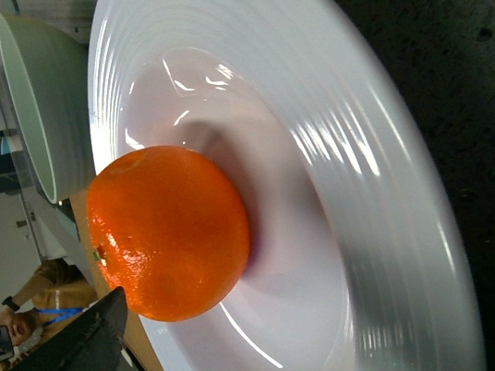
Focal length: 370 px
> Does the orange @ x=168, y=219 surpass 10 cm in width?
No.
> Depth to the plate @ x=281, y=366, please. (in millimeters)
156 mm.
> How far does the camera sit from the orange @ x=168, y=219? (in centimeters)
The orange @ x=168, y=219 sits about 13.0 cm away.
